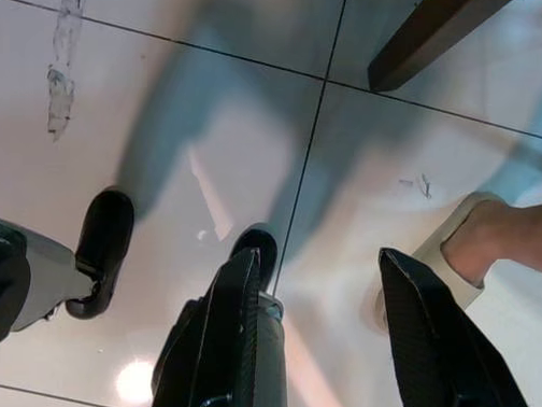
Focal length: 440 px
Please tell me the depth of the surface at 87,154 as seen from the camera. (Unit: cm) 63.2 cm from the camera.
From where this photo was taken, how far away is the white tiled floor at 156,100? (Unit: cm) It's about 63.3 cm away.
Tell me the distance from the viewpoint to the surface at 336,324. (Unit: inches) Its depth is about 26.0 in.
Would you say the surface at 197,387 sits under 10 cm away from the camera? Yes
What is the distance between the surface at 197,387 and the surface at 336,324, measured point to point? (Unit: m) Looks like 0.621 m.
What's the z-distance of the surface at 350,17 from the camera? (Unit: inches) Roughly 24.8 in.
